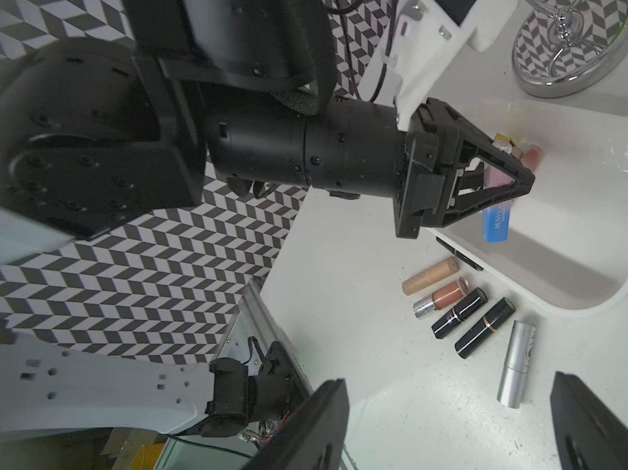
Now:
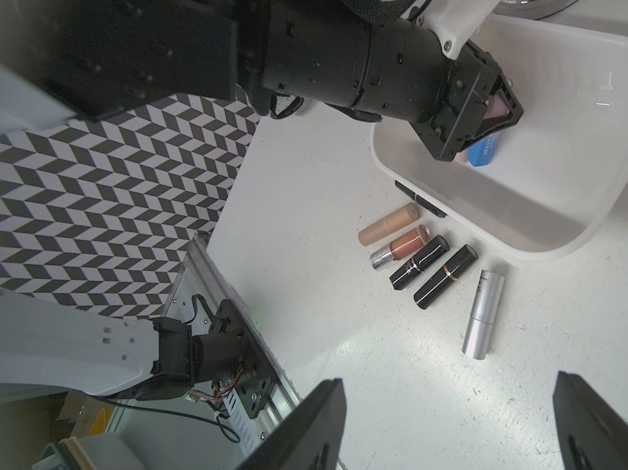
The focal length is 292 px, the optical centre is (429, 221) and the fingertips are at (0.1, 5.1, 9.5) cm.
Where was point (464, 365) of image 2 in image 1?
[505, 417]
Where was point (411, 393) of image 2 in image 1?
[452, 443]
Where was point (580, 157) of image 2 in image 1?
[609, 219]
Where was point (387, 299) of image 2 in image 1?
[428, 347]
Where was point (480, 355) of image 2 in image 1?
[515, 403]
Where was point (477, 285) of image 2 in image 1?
[510, 334]
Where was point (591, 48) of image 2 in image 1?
[603, 123]
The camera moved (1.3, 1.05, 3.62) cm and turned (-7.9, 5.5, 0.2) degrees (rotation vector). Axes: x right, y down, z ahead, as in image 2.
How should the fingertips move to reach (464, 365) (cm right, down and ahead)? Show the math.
Match in image 1: (505, 417)
Lens distortion: small
With the camera's turn undone = (505, 417) rotated by (7.9, -5.5, -0.2) degrees = (472, 360)
Shift in x = 472 − 464 = 8 px, too small to triangulate
Depth by eye ≈ 28.5 cm
Right of the camera ≈ 3.4 cm
Down from the camera ≈ 13.2 cm
From the fingertips = (right, down, depth) − fingertips = (3.4, 13.2, 28.5) − (0.1, 5.1, 9.5) = (3.3, 8.1, 19.0) cm
Between the fingers? no
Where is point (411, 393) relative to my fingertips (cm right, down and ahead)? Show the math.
Match in image 1: (452, 443)
Lens distortion: small
With the camera's turn undone = (452, 443) rotated by (7.9, -5.5, -0.2) degrees = (424, 385)
Shift in x = 424 − 411 = 13 px
Pixels from centre = 424 − 429 = -5 px
Depth = (focal length × move right − pixels from centre × move ahead) / shift = (292 × 1.3 − (-5) × 3.62) / 13 = (379.6 − (-18.1)) / 13 = 397.7 / 13 = 30.6 cm
Right of the camera ≈ -1.9 cm
Down from the camera ≈ 16.8 cm
From the fingertips = (right, down, depth) − fingertips = (-1.9, 16.8, 30.6) − (0.1, 5.1, 9.5) = (-2.0, 11.7, 21.1) cm
Between the fingers? no
